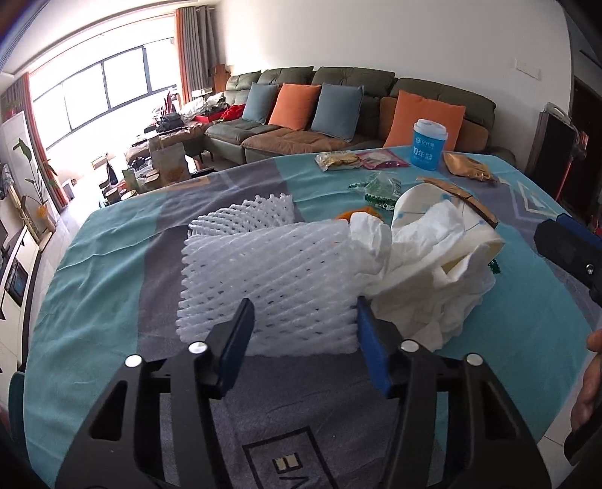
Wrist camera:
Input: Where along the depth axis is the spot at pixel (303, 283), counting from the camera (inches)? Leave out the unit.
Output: 4.5
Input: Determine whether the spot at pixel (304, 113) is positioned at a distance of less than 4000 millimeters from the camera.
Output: yes
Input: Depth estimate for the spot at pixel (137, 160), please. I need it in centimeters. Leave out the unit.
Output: 119.5
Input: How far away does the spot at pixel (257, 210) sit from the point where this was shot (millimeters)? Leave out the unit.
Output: 196
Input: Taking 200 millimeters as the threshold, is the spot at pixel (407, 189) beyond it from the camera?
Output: yes
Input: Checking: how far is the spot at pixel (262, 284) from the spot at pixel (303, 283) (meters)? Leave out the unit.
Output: 0.021
